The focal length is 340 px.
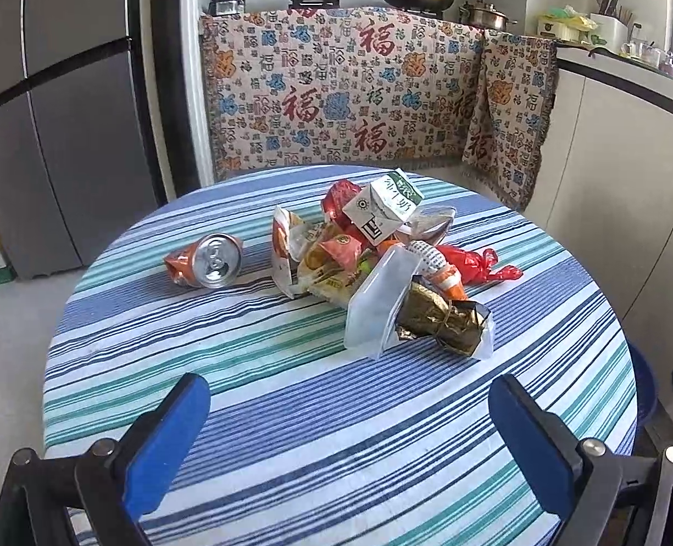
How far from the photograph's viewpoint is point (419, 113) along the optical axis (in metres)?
1.07

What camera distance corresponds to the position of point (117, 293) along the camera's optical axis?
1.071 feet

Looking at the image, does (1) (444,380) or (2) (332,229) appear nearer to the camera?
(1) (444,380)

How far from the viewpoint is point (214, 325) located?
0.957 ft

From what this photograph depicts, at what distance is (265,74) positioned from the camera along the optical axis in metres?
0.90

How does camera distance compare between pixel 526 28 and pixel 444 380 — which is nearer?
pixel 444 380

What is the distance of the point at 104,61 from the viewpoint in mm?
693

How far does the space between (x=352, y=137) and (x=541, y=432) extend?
1136 mm

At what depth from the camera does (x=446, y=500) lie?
0.17 meters

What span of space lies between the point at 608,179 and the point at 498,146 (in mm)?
452

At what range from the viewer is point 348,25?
834mm

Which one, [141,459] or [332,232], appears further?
[332,232]

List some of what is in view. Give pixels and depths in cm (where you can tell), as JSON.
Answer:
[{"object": "grey fridge", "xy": [52, 87]}, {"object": "milk carton", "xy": [384, 213], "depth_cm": 28.8}, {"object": "crushed orange can", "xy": [205, 260], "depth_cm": 30.1}, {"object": "clear pouch", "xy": [378, 302]}, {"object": "cloth-draped stove counter", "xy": [354, 87], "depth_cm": 97.4}, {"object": "red plastic bag", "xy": [479, 266], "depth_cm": 32.9}]

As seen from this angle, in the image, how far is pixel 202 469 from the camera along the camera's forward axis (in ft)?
0.60

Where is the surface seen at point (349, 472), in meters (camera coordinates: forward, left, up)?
(0.188, -0.007, -0.128)

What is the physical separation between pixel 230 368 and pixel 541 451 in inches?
9.17

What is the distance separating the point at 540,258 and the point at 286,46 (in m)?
0.92

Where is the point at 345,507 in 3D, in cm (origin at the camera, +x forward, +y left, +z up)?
(17.0, -0.4, -14.3)
